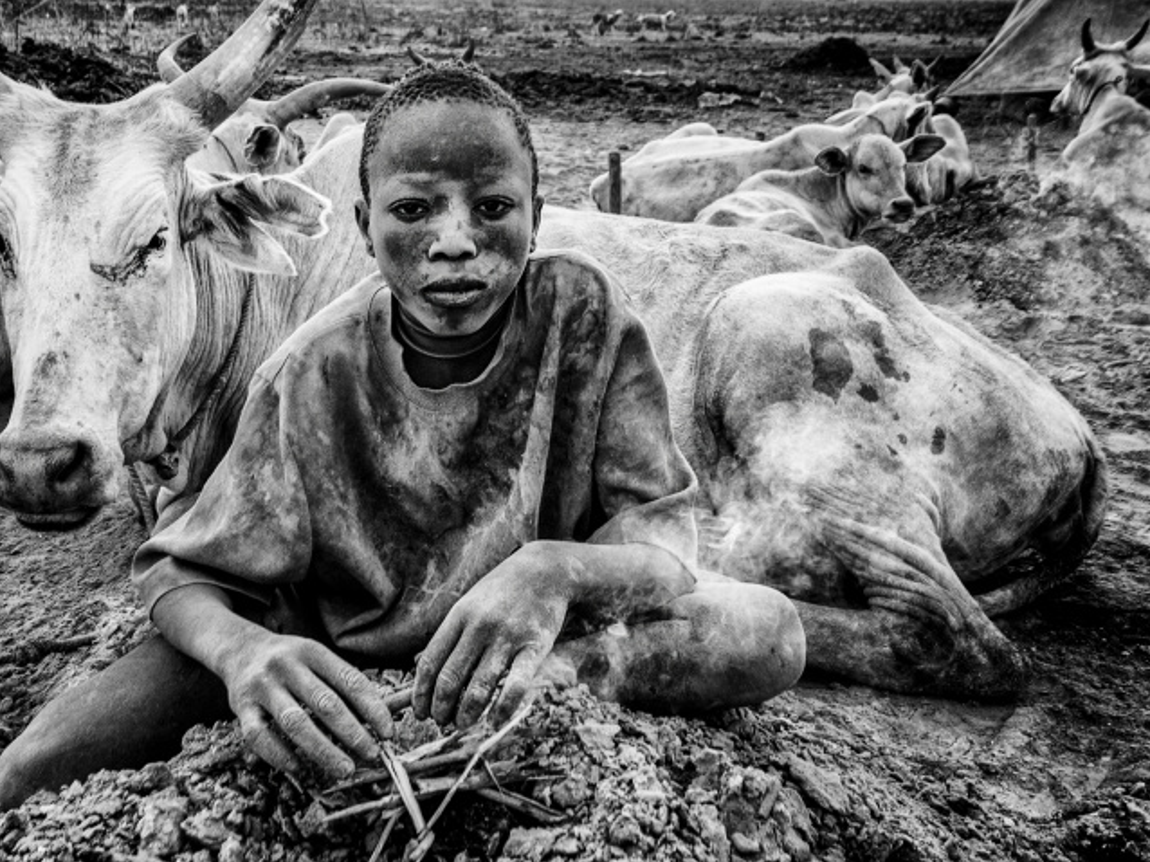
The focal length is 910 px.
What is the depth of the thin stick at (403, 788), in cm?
134.1
